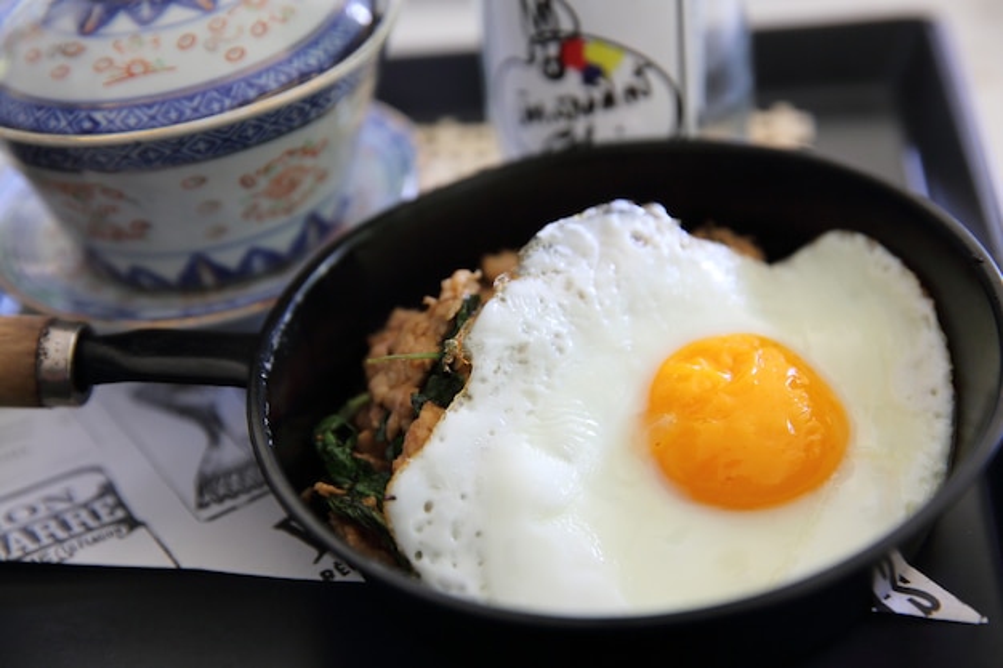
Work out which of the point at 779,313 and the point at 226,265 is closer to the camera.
The point at 779,313.

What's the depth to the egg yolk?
31.1 cm.

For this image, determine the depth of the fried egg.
31.4 cm.

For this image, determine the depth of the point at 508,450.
31.1 cm.

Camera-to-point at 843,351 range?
33.5 cm.

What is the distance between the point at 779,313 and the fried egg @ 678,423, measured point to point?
4.4 cm.

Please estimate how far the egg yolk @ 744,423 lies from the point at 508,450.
4.5 cm.

